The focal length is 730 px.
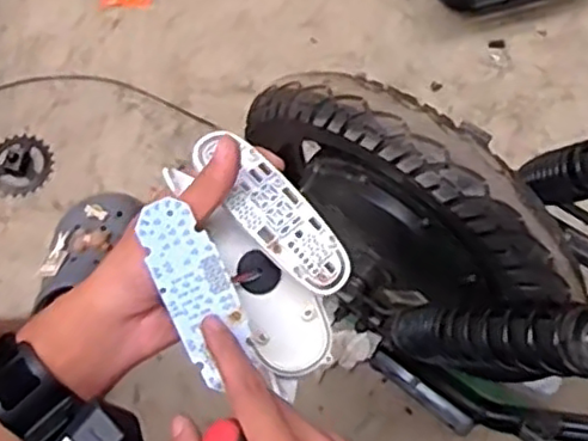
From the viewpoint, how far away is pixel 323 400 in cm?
87.2

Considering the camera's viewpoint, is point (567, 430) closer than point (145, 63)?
Yes

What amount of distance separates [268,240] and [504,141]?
0.69 meters

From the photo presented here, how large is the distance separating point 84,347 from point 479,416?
37.9cm

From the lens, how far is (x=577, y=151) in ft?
1.97

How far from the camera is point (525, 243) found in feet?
1.81

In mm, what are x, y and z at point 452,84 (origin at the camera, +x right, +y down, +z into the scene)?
(225, -193, 1032)

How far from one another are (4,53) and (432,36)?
24.02 inches

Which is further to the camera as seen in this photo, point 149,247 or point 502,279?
point 502,279

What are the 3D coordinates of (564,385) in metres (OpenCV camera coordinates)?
(0.331, 0.202, 0.892)

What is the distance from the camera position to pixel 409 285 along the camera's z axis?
704mm

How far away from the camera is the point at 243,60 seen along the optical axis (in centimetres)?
104.2

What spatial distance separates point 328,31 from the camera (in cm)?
106.1

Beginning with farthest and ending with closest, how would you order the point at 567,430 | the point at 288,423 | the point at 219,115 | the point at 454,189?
the point at 219,115 → the point at 567,430 → the point at 454,189 → the point at 288,423

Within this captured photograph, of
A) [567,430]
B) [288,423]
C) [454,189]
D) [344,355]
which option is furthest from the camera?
[344,355]

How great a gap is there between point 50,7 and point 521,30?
69.0cm

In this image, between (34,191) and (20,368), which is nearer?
(20,368)

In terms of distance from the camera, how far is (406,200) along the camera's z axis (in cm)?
62.9

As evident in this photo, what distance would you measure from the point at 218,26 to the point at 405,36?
272mm

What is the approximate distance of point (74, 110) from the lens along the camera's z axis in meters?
1.01

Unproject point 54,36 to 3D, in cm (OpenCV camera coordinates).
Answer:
(-34.4, -26.4, 104.5)

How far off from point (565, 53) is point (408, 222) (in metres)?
0.57

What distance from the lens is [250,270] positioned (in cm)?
43.2
